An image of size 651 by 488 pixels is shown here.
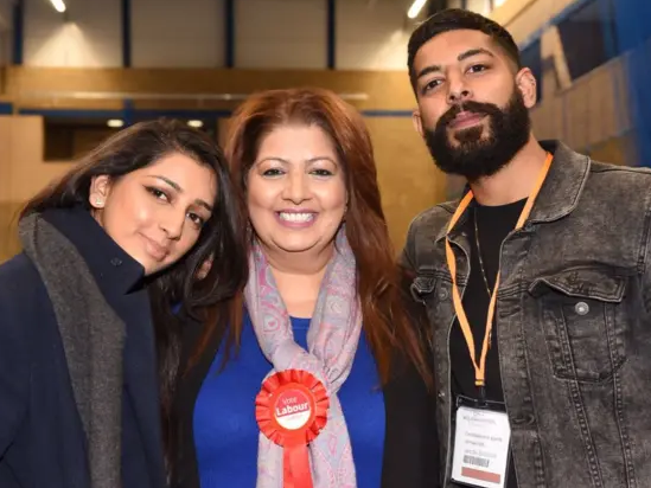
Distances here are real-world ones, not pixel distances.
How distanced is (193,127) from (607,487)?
47.7 inches

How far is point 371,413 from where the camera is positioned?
180cm

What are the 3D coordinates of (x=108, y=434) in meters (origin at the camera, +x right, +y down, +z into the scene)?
(-0.40, 0.35, 1.39)

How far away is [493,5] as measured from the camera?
553 cm

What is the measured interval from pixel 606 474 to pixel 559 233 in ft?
1.70

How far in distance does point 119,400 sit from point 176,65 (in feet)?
22.2

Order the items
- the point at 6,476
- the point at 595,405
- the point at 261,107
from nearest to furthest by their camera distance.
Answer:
the point at 6,476, the point at 595,405, the point at 261,107

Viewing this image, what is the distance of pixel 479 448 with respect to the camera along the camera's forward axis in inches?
67.9

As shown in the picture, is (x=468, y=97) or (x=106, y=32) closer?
(x=468, y=97)

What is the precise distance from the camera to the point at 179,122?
175 cm

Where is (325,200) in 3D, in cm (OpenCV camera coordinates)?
(0, -11, 189)

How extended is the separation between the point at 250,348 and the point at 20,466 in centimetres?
66

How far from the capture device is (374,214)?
2034mm

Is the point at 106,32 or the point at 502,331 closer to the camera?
the point at 502,331

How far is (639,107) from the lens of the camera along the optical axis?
366 cm

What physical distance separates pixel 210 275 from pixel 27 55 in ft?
20.7

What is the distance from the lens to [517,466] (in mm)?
1665

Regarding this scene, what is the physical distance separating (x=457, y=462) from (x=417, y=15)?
5.89m

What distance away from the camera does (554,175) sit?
1786 mm

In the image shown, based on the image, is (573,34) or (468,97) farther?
(573,34)

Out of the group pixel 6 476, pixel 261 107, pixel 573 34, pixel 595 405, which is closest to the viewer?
pixel 6 476

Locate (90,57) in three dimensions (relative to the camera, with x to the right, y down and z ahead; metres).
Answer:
(-2.32, -1.84, 7.48)

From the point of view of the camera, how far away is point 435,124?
6.26ft
